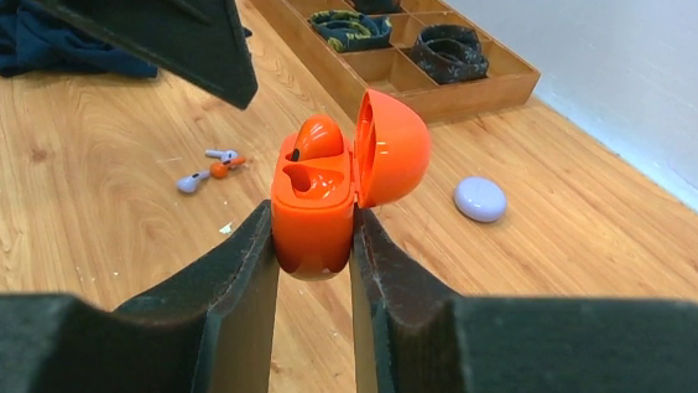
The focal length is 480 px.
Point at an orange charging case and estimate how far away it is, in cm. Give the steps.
Position in the image: (336, 172)
Endpoints: (275, 247), (403, 104)
Span in pixels = sqrt((403 - 275)^2 + (247 - 104)^2) = 192 px
True span: about 4.9 cm
Depth = focal length * true span / span in pixels = 480 * 4.9 / 192 = 12.2 cm
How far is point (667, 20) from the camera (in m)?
0.543
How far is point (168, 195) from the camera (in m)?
0.399
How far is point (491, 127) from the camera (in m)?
0.585
